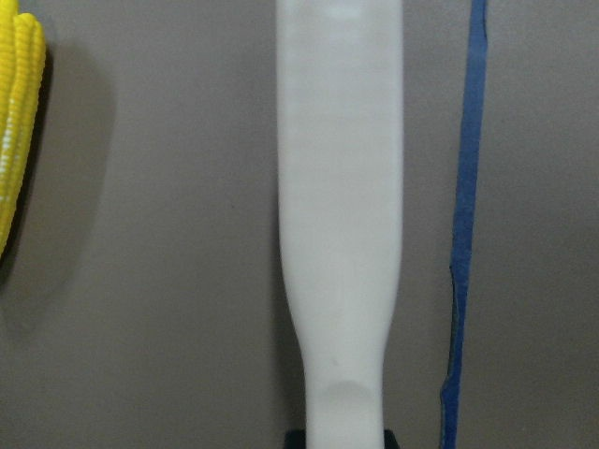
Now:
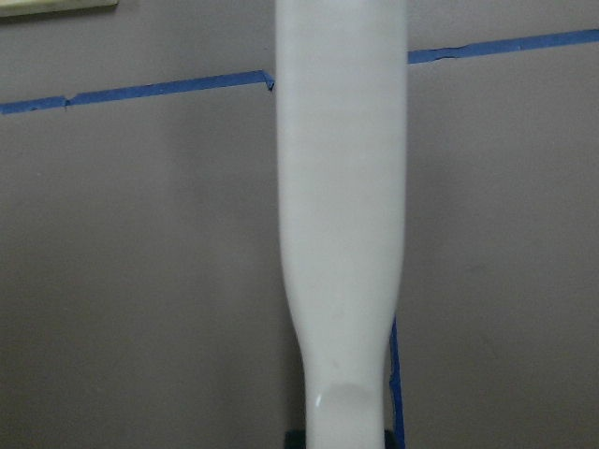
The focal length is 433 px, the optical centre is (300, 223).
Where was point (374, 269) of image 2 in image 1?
moved
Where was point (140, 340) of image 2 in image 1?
[90, 266]
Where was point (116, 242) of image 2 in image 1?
[82, 126]
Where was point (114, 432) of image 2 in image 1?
[32, 391]
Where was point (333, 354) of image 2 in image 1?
moved
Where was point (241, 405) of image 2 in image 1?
[211, 385]
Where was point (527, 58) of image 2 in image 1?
out of view
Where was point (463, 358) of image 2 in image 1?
[571, 375]
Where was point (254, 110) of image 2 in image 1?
out of view
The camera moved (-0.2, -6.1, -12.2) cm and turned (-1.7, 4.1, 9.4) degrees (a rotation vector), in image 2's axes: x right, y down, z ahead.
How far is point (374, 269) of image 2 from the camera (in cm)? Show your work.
Same point in image 1: it moved, so can't triangulate
Depth by eye ≈ 12.5 cm
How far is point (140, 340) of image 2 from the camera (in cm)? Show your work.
Same point in image 1: (90, 266)
Lens distortion: small
With the camera's turn undone = (90, 266) rotated by (1.7, -4.1, -9.4) degrees = (61, 292)
Shift in x = 61 - 140 = -79 px
Pixels from centre = 61 - 300 = -239 px
Depth = (focal length × move right - pixels from centre × move ahead) / shift = (433 × (-0.2) - (-239) × (-12.2)) / (-79) = (-86.6 - 2915.8) / (-79) = -3002.4 / (-79) = 38.0 cm
